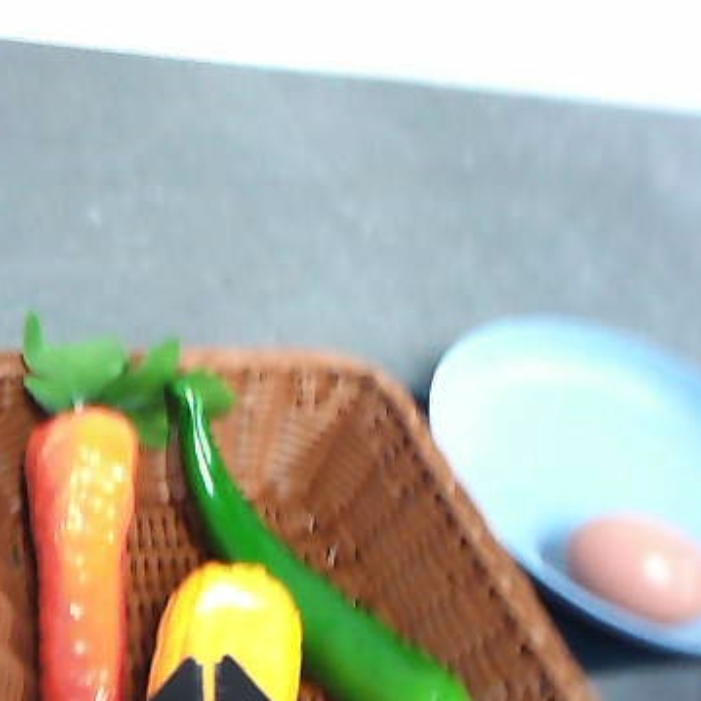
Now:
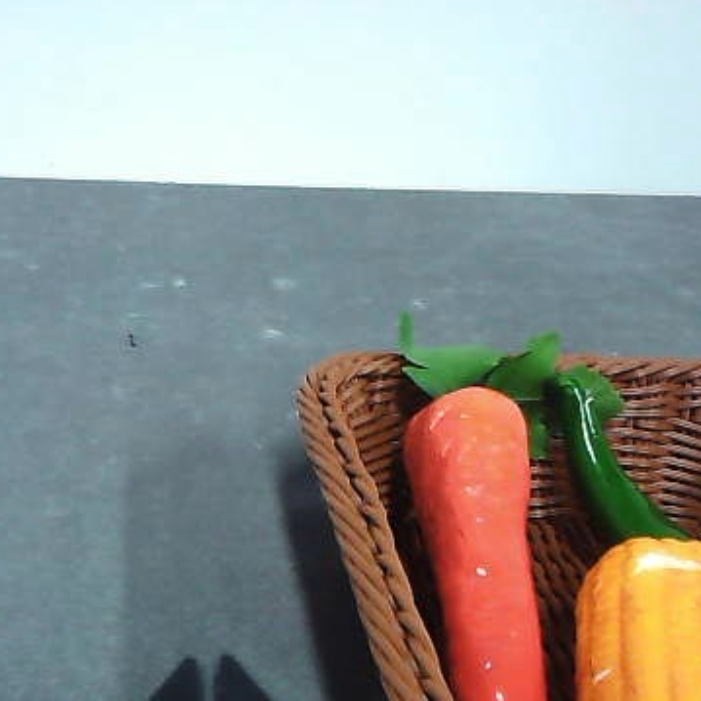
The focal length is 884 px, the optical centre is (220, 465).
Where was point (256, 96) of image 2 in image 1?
out of view
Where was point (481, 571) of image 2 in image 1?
[75, 610]
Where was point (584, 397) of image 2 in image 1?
[197, 406]
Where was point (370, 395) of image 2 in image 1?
out of view
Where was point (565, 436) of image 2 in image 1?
[179, 438]
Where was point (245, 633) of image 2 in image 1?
out of view
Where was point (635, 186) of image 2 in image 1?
[331, 63]
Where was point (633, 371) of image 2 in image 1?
[249, 368]
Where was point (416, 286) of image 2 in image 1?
[95, 191]
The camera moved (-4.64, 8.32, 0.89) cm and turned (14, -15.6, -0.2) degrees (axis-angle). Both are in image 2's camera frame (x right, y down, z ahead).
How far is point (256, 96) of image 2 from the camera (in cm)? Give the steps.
In image 1: out of view, so can't triangulate
Depth ≈ 68.1 cm
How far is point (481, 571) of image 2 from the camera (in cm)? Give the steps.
In image 1: (75, 610)
Lens distortion: small
Corrected for the turn = (75, 610) rotated by (-14, 15.6, 0.2) degrees = (316, 845)
Shift in y = 845 - 571 = 274 px
Pixels from centre = 845 - 465 = 380 px
Depth = (focal length * move down - pixels from centre * move ahead) / shift = (884 * 8.32 - 380 * 0.89) / 274 = (7354.88 - 338.2) / 274 = 7016.68 / 274 = 25.6 cm
